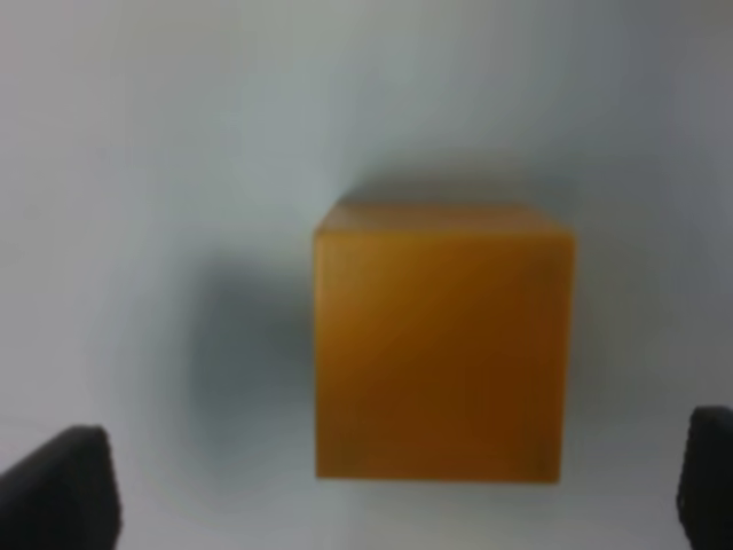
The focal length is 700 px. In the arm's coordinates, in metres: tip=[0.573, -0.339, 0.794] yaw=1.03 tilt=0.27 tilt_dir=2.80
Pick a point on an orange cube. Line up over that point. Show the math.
Orange cube: at (442, 344)
Spot straight below the gripper: (383, 449)
Error right in the picture ≈ 0.010 m
Error up in the picture ≈ 0.021 m
Picture right, in the arm's axes = (cos(yaw), sin(yaw)) = (cos(1.03), sin(1.03)) = (0.515, 0.857)
Picture up, in the arm's axes = (-sin(yaw), cos(yaw)) = (-0.857, 0.515)
Move = error right · picture right + error up · picture up = 0.010 · (0.515, 0.857) + 0.021 · (-0.857, 0.515) = (-0.013, 0.019) m
Goal = tip + move = (0.573, -0.339) + (-0.013, 0.019) = (0.560, -0.320) m
Distance to move = √((-0.013)² + 0.019²) = 0.023 m
Lined up before the move (within 0.02 m)? 0.023 ≥ 0.02, so no
